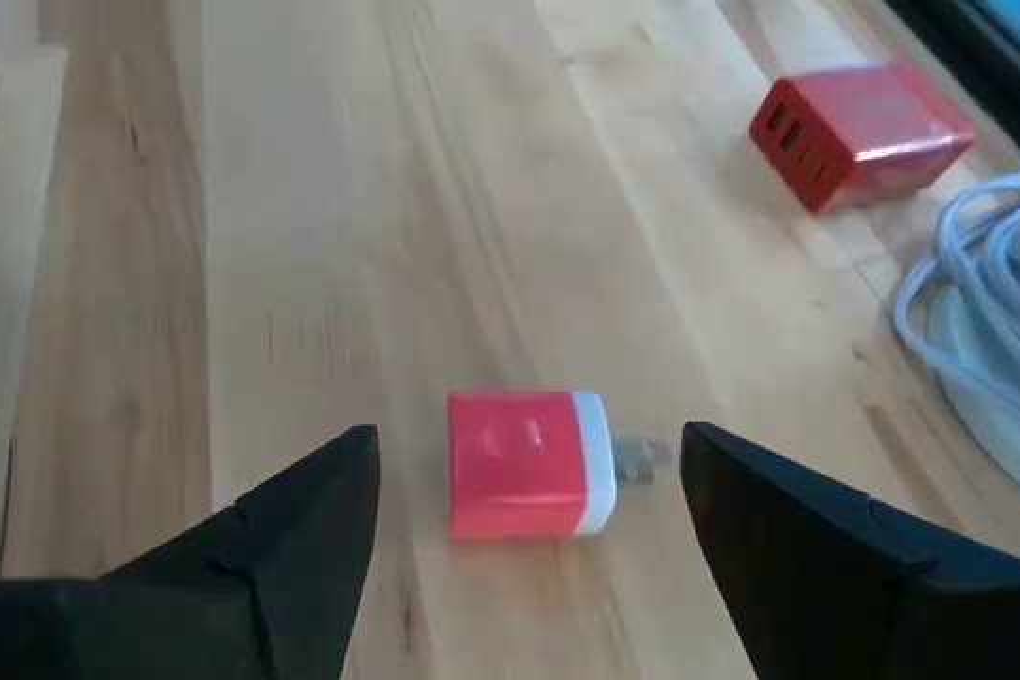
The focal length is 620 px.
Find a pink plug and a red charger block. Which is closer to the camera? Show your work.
Pink plug: at (527, 465), depth ≈ 12.3 cm
Red charger block: at (858, 133), depth ≈ 20.0 cm
Depths: 12.3 < 20.0
Closer: pink plug
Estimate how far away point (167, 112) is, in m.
0.198
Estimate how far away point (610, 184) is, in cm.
20.9
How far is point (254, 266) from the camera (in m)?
0.173
